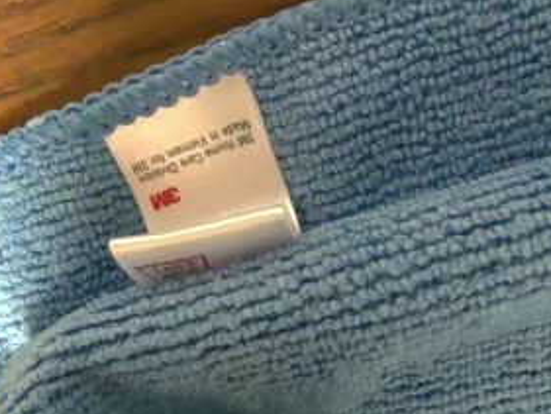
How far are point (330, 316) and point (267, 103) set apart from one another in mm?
29

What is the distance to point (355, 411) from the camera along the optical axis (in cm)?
8.7

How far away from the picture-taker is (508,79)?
79mm

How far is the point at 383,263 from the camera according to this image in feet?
0.234

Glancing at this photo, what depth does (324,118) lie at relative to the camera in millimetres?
83

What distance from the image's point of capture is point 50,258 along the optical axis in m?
0.091

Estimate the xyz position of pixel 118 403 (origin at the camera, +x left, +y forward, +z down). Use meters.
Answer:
(0.019, 0.077, 0.024)

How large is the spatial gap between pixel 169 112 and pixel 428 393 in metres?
0.051

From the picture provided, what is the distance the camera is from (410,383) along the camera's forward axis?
8.5 centimetres

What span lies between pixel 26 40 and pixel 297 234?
0.048 metres

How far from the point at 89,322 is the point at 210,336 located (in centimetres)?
1.5

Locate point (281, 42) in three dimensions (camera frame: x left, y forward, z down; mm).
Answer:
(-1, 83, -21)

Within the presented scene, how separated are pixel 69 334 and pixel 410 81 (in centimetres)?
5.2

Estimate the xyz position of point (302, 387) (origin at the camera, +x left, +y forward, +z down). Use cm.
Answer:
(-0.3, 7.9, 2.3)

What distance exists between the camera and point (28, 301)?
92 millimetres

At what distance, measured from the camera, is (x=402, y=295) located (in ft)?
0.232

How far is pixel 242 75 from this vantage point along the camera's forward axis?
8.4 centimetres
